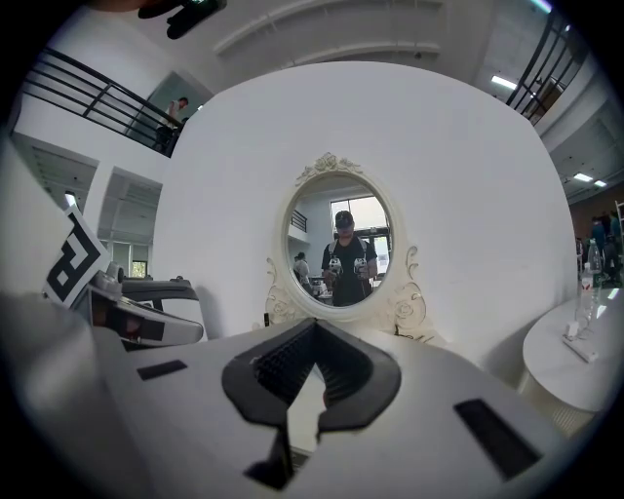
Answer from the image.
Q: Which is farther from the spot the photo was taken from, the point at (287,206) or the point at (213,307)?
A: the point at (213,307)
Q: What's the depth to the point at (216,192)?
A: 0.79 m
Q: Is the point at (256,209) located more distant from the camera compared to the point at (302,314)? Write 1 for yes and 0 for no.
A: 1
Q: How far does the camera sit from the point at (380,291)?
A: 0.51 m
